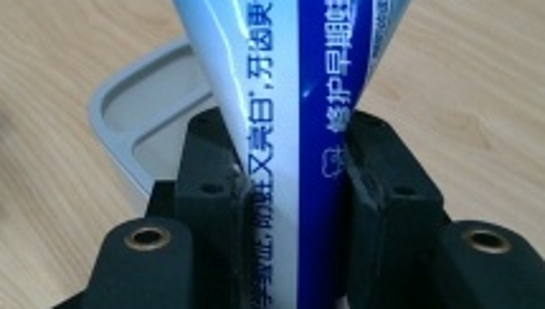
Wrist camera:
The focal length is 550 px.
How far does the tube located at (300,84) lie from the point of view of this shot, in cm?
~8.2 cm
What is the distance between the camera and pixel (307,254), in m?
~0.090 m
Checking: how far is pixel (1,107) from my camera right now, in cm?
~39.3 cm
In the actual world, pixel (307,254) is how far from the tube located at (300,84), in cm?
~2.7 cm
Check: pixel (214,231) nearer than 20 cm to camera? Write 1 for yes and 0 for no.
1
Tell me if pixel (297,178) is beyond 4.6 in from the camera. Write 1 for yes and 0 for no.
0
